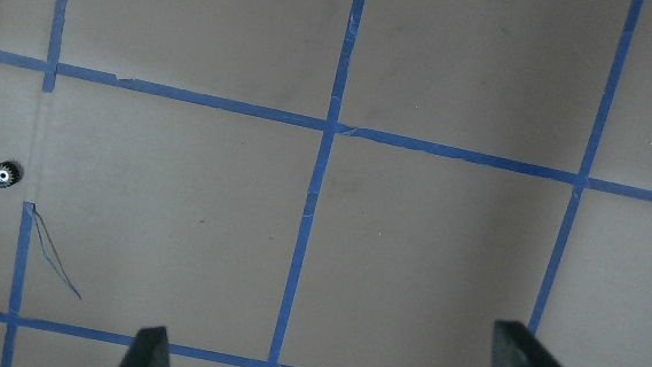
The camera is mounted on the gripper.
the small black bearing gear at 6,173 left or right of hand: left
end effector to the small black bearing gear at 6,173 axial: 30.3 cm
